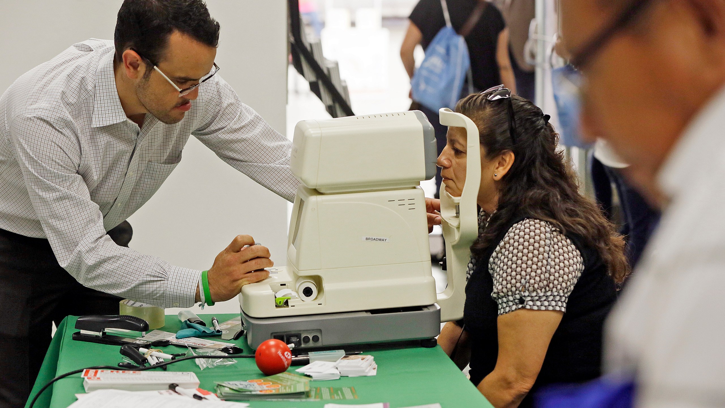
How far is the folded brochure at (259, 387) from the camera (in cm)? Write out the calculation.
Edge pixels: (216, 387), (309, 384)
Actual size ≈ 17.1 cm
Size in pixels = sqrt((309 - 216)^2 + (387 - 384)^2) = 93 px
Focal length ≈ 2070 px
Distance from the camera = focal length * actual size / size in pixels = 2070 * 17.1 / 93 = 380.6 cm
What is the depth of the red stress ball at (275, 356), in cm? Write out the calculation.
Edge pixels: (254, 357), (291, 357)
Actual size ≈ 6.9 cm
Size in pixels = 291 - 254 = 37 px
Distance from the camera = focal length * actual size / size in pixels = 2070 * 6.9 / 37 = 386.0 cm
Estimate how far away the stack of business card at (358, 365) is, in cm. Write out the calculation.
Edge pixels: (335, 365), (376, 365)
Actual size ≈ 7.8 cm
Size in pixels = 376 - 335 = 41 px
Distance from the camera = focal length * actual size / size in pixels = 2070 * 7.8 / 41 = 393.8 cm
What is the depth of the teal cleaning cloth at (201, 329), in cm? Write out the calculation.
Edge pixels: (176, 334), (221, 331)
Actual size ≈ 9.2 cm
Size in pixels = sqrt((221 - 176)^2 + (334 - 331)^2) = 45 px
Distance from the camera = focal length * actual size / size in pixels = 2070 * 9.2 / 45 = 423.2 cm
